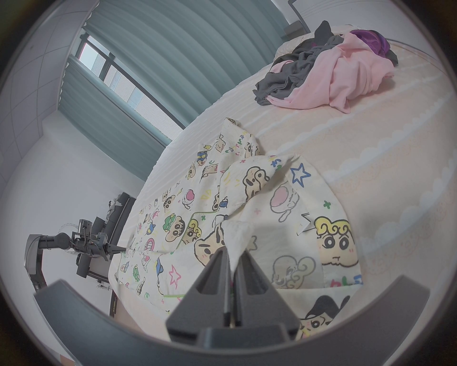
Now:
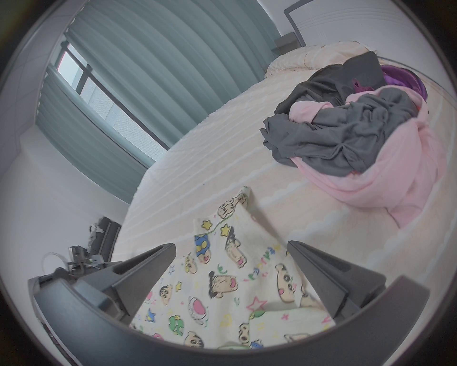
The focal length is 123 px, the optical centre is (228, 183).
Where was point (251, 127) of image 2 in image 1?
[250, 94]
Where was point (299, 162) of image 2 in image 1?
[269, 98]
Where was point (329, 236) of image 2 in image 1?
[282, 125]
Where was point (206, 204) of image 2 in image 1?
[209, 141]
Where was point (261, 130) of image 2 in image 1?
[253, 91]
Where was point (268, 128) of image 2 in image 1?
[258, 88]
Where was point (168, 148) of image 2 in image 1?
[184, 127]
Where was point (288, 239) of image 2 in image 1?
[256, 135]
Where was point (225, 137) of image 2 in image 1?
[230, 104]
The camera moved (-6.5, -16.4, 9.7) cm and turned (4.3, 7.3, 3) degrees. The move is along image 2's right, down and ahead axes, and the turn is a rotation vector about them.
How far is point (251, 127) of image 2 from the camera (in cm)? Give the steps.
In image 1: (250, 94)
Lens distortion: too large to triangulate
Estimated depth ≈ 40.2 cm
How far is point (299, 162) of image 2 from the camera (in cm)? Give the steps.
In image 1: (269, 98)
Lens distortion: too large to triangulate
Estimated depth ≈ 19.7 cm
